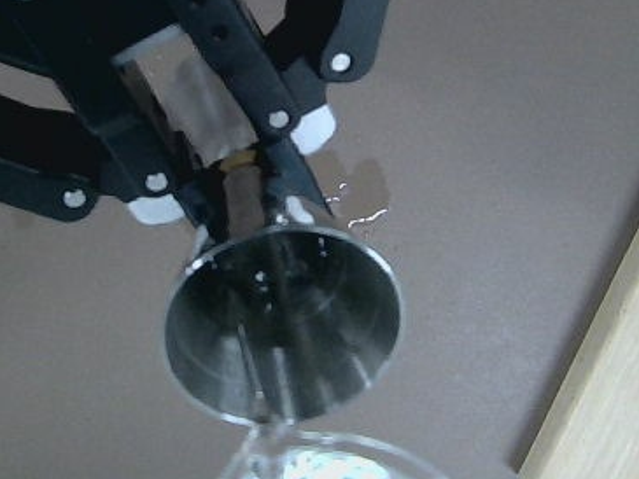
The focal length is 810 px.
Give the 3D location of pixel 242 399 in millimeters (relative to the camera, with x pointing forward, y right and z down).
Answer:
(167, -16, 32)

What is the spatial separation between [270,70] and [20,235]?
0.23 m

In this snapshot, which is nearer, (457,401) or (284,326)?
(284,326)

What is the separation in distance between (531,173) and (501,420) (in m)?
0.13

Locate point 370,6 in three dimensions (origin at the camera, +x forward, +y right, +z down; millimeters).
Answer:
(164, 10, -48)

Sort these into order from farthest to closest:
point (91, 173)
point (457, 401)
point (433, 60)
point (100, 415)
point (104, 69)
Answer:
point (457, 401), point (100, 415), point (433, 60), point (91, 173), point (104, 69)

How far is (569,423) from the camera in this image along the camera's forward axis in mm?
418

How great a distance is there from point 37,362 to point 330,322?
9.68 inches

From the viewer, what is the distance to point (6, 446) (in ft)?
1.28

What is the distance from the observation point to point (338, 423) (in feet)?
1.37

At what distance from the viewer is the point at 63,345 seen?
0.38 metres

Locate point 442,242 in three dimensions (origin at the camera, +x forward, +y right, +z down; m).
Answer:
(0.394, 0.058, 0.001)

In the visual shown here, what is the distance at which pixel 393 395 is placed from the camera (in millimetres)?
416

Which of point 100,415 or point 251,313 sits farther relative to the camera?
point 100,415

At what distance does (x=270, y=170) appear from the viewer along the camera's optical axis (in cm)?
19.1

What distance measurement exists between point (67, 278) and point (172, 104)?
0.16 metres

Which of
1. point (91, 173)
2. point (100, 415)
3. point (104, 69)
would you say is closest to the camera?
point (104, 69)

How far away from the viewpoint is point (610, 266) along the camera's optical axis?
16.29 inches

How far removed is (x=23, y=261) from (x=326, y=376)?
0.772ft

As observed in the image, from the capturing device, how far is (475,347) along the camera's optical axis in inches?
16.34

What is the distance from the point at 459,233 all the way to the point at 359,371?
9.33 inches

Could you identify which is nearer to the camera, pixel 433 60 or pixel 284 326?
pixel 284 326

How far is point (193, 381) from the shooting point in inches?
6.30
